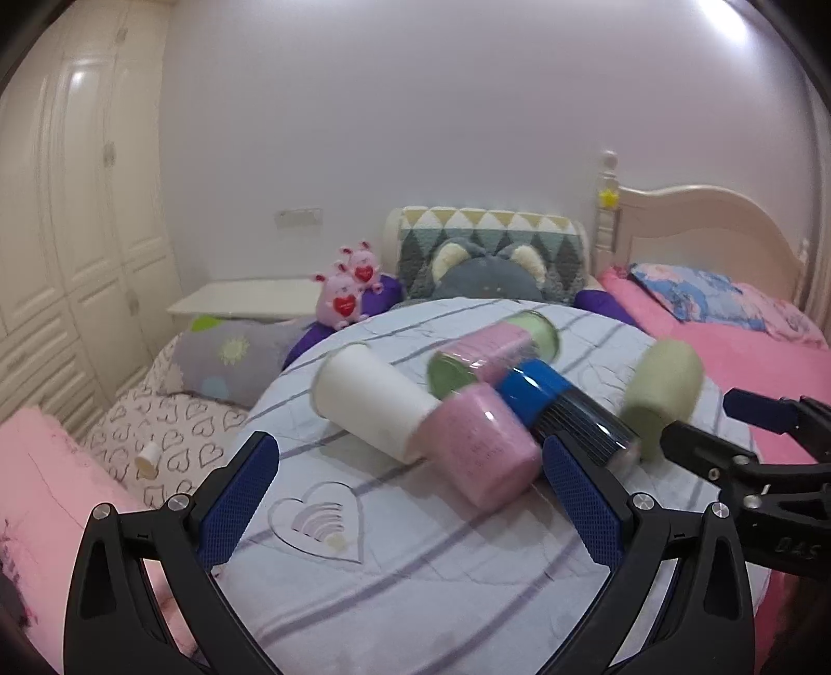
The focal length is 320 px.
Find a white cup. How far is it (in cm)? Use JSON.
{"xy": [372, 403], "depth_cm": 21.1}
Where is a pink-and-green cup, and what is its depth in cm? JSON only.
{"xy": [494, 346], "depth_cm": 26.0}
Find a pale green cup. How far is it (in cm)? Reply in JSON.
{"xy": [662, 390], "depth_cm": 19.2}
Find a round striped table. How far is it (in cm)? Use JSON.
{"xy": [416, 571], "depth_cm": 15.0}
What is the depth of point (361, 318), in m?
0.764
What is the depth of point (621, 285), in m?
1.001
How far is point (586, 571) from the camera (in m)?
0.135
